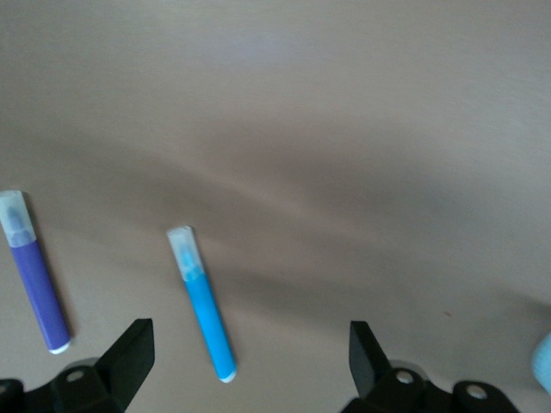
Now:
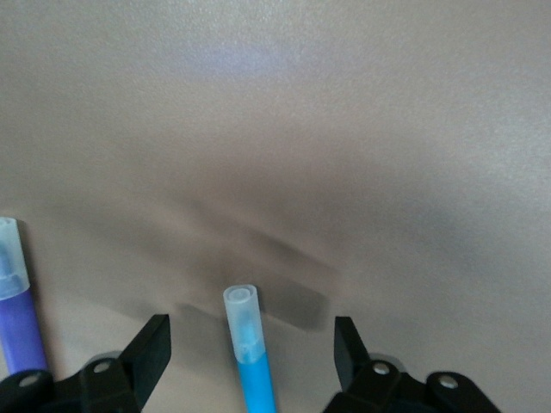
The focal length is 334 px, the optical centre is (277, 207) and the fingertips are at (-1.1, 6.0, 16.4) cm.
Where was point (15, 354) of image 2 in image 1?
[32, 287]
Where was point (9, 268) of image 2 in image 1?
[20, 225]
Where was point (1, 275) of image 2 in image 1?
[14, 230]
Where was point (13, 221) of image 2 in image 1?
[19, 192]
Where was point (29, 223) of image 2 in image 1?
[31, 194]
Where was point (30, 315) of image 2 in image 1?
[39, 259]
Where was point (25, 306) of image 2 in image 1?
[34, 252]
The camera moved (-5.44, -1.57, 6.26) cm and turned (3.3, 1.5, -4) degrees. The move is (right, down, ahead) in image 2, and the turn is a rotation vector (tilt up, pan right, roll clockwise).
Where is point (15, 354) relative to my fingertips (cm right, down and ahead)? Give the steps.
Same point in image 1: (32, 287)
Lens distortion: small
Corrected for the turn = (32, 287) rotated by (-3.3, -1.5, 4) degrees = (9, 291)
Disparity in y = 291 - 354 = -63 px
Pixels from centre = 291 - 207 = 84 px
Depth = (focal length * move down - pixels from centre * move ahead) / disparity = (334 * (-1.57) - 84 * 6.26) / (-63) = (-524.38 - 525.84) / (-63) = -1050.22 / (-63) = 16.7 cm
Right of the camera ~ -13.3 cm
Down from the camera ~ 7.4 cm
Offset = (right, down, depth) - fingertips = (-13.3, 7.4, 16.7) - (-1.1, 6.0, 16.4) = (-12.2, 1.4, 0.3) cm
Between the fingers? no
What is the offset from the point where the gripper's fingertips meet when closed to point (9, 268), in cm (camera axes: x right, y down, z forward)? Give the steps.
Same point in image 1: (20, 225)
Lens distortion: small
Corrected for the turn = (20, 225) rotated by (-3.3, -1.5, 4) degrees = (4, 226)
Disparity in y = 226 - 268 = -42 px
Pixels from centre = 226 - 207 = 19 px
Depth = (focal length * move down - pixels from centre * move ahead) / disparity = (334 * (-1.57) - 19 * 6.26) / (-42) = (-524.38 - 118.94) / (-42) = -643.32 / (-42) = 15.3 cm
Right of the camera = (x - centre x) * depth / focal length = (9 - 277) * 15.3 / 334 = -12.3 cm
Down from the camera = (y - centre y) * depth / focal length = (268 - 207) * 15.3 / 334 = 2.8 cm
Offset = (right, down, depth) - fingertips = (-12.3, 2.8, 15.3) - (-1.1, 6.0, 16.4) = (-11.2, -3.2, -1.1) cm
Between the fingers? no
